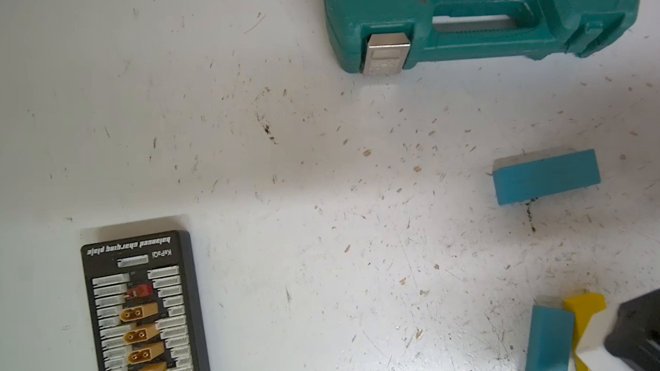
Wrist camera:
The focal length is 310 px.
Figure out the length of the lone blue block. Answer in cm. I make the lone blue block about 9.3 cm.
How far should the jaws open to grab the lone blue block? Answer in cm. Somewhere near 2.9 cm.
